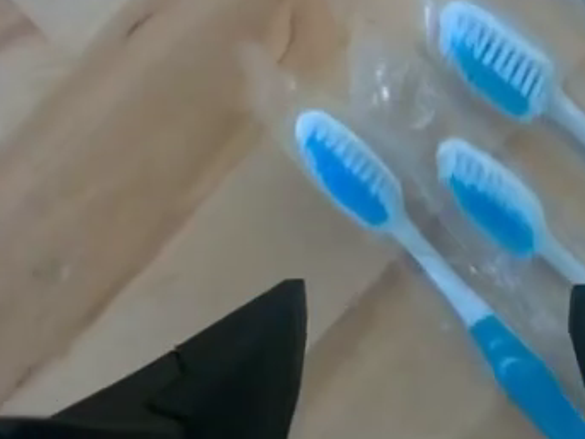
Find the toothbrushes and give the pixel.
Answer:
[352, 176]

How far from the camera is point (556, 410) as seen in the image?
169 millimetres

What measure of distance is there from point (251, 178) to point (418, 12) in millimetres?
72

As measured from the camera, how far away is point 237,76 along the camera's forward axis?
0.171 metres

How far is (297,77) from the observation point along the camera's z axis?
17.0 centimetres

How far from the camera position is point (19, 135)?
17.8 cm

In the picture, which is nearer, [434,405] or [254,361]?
[254,361]

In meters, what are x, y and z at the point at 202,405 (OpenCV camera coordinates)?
(-0.010, 0.021, 0.066)

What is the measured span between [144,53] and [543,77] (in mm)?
120

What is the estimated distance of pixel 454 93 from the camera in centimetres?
16.1

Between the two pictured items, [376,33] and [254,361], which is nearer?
[254,361]

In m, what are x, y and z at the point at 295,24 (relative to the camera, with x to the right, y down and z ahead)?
(0.002, -0.059, 0.168)

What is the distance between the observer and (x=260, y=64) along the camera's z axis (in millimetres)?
170

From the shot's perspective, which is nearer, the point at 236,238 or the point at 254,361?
the point at 254,361

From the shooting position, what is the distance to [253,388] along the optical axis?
8.0 cm

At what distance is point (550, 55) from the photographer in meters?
0.158

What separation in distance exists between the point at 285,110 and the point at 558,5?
0.090 m

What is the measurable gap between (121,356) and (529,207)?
13.5 cm
